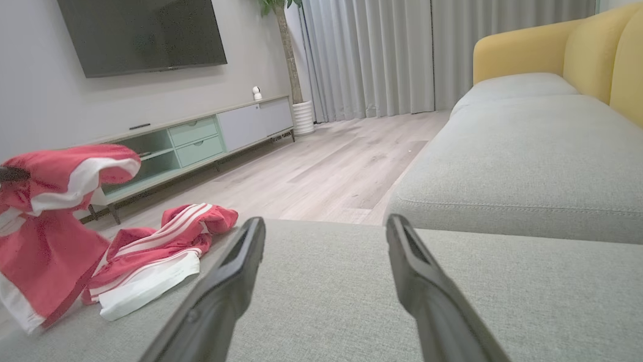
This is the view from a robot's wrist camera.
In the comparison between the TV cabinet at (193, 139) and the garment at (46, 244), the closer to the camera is the garment.
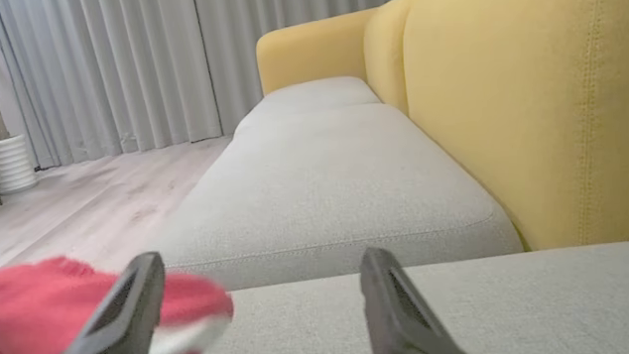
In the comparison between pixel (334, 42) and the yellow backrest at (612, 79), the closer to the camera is the yellow backrest at (612, 79).
